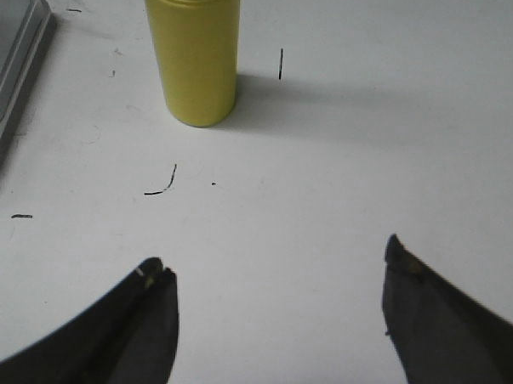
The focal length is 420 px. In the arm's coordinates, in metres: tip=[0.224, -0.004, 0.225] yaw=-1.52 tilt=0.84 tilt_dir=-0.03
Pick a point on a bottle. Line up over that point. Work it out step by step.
Bottle: at (193, 10)
Where the gripper would land: (253, 348)
Offset right in the image ≈ -0.043 m
Offset up in the image ≈ 0.178 m
Image right, in the arm's axes = (cos(yaw), sin(yaw)) = (cos(-1.52), sin(-1.52)) = (0.051, -0.999)
Image up, in the arm's axes = (-sin(yaw), cos(yaw)) = (0.999, 0.051)
Move = offset right × image right + offset up × image up = -0.043 × (0.051, -0.999) + 0.178 × (0.999, 0.051) = (0.176, 0.052) m
Goal = tip + move = (0.224, -0.004) + (0.176, 0.052) = (0.400, 0.048) m
Length of the move = √(0.176² + 0.052²) = 0.184 m
Lined up already (within 0.02 m)? 0.184 ≥ 0.02, so no
